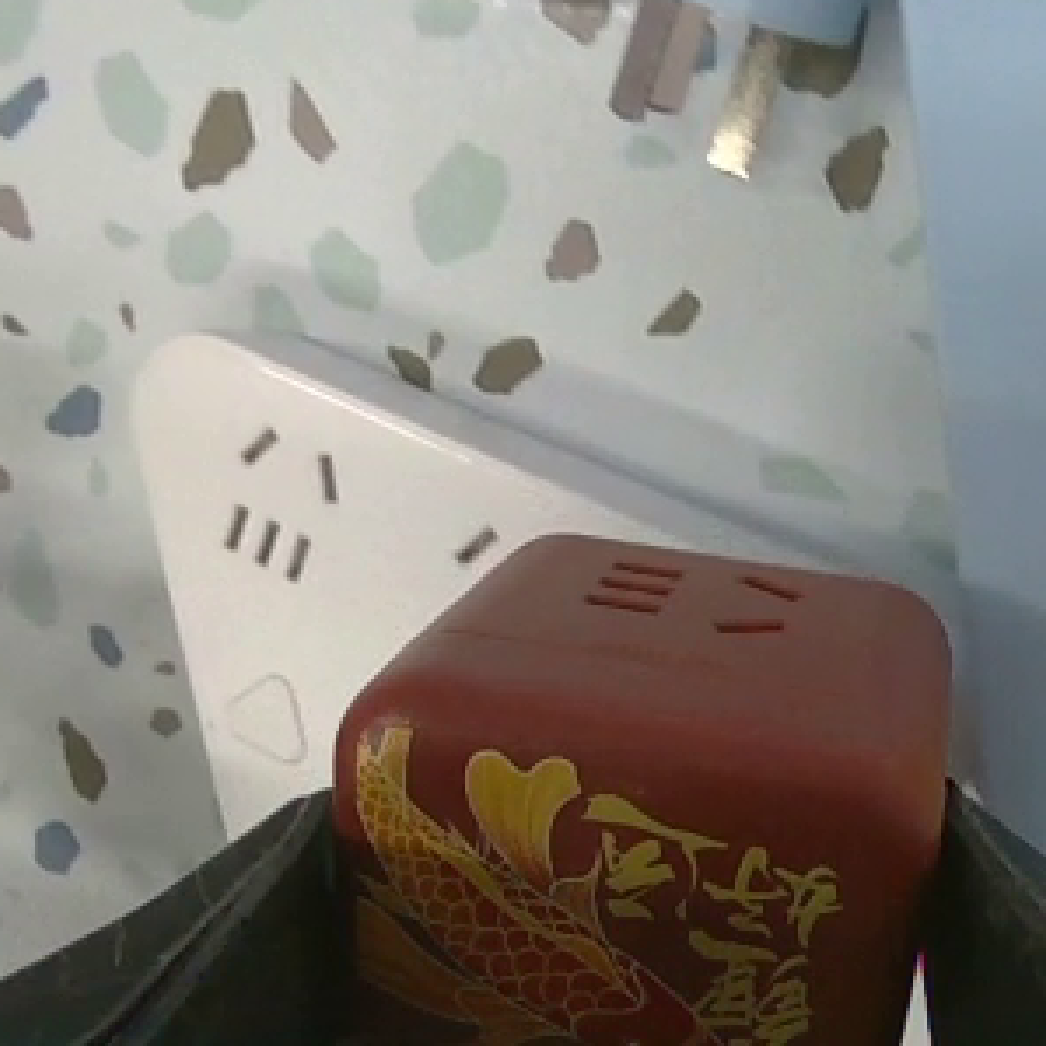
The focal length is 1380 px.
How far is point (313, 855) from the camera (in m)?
0.130
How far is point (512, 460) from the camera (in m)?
0.216
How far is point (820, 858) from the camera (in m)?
0.118
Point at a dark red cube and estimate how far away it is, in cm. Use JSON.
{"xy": [638, 802], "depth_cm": 12.1}
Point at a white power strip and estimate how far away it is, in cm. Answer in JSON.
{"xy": [334, 498], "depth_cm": 22.2}
